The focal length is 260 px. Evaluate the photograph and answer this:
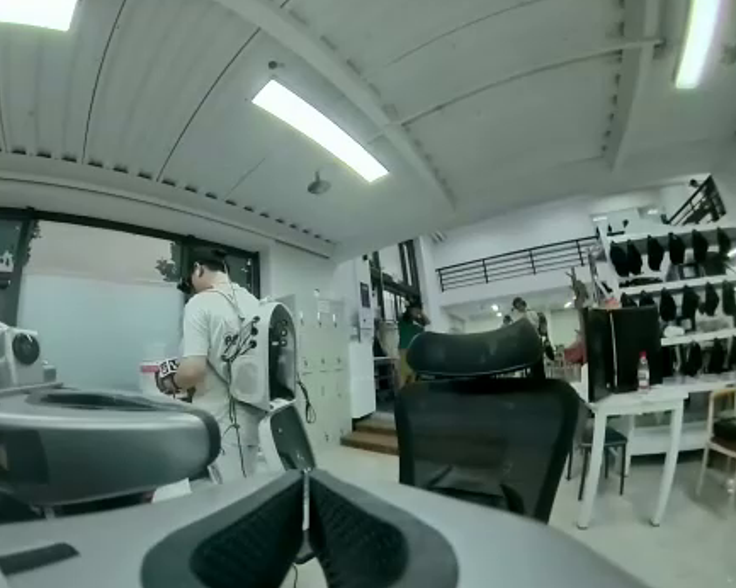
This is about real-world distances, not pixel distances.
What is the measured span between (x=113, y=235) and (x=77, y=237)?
0.351m

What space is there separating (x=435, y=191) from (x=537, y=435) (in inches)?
99.53

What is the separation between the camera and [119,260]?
177.2 centimetres

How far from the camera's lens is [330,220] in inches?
130.41

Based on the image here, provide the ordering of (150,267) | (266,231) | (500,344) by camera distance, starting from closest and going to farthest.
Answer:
(500,344), (150,267), (266,231)

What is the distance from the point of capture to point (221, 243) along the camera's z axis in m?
2.799

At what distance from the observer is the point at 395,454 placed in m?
2.435

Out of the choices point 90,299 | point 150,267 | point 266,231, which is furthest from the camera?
point 266,231

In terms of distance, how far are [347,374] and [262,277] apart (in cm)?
163.1

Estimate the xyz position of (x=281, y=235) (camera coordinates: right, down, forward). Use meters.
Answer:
(-1.063, -0.769, 3.141)

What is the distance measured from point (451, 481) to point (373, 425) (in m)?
2.690

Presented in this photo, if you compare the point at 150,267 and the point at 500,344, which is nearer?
the point at 500,344

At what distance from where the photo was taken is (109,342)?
153.4cm

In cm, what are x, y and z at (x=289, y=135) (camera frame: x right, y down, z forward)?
(-56.0, -129.7, 189.9)

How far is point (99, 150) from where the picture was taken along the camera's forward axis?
1284 mm

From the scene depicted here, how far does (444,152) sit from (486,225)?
5556 mm

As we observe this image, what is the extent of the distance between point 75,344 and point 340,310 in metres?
2.864

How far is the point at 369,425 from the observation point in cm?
292.3

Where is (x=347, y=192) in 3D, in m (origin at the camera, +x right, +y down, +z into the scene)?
(-0.194, -1.113, 2.819)

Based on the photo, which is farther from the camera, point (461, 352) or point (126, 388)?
point (126, 388)

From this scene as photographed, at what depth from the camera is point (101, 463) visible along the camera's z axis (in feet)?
0.144

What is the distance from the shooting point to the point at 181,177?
1.951 m
